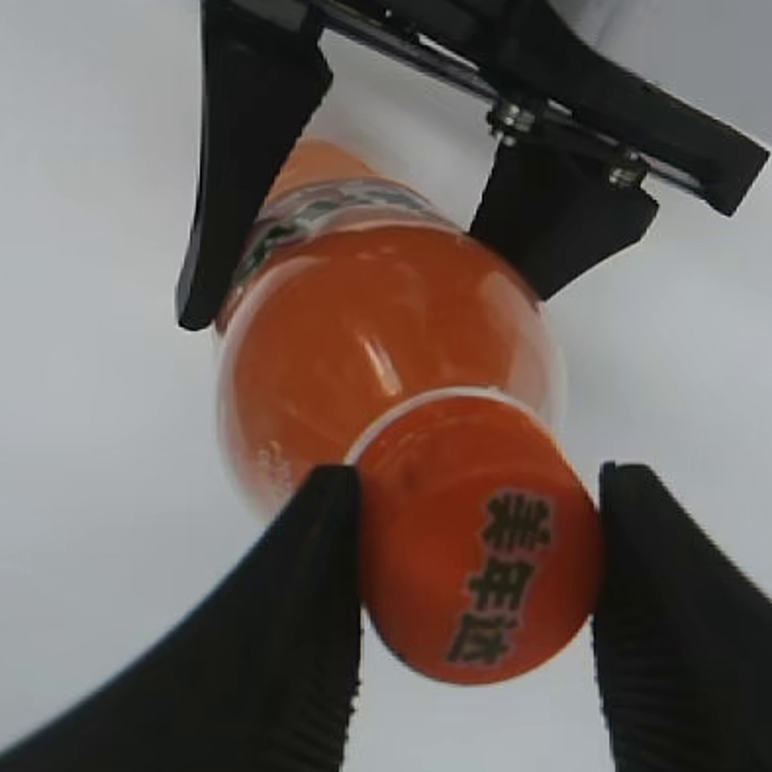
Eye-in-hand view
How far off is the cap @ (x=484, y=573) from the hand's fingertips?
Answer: 1.3 centimeters
